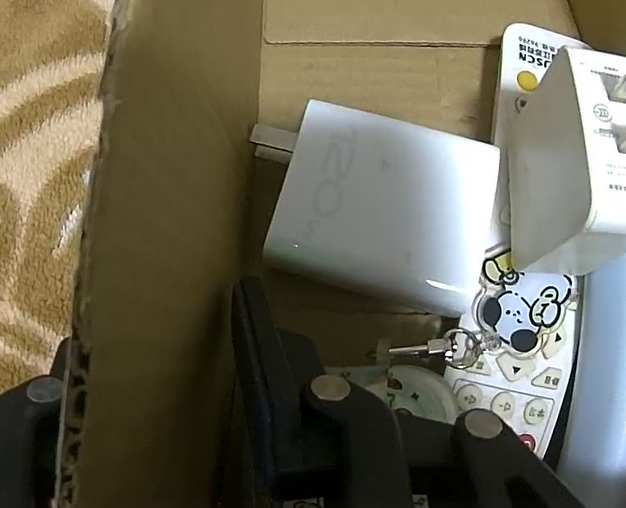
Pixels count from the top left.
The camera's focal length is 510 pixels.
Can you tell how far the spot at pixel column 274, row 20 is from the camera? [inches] 7 inches
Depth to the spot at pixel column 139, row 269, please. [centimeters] 7 centimeters
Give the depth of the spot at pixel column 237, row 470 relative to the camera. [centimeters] 15 centimeters
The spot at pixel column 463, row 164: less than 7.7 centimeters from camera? no
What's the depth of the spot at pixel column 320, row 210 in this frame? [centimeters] 14 centimeters
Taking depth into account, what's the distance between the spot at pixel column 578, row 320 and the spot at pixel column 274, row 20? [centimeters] 15 centimeters
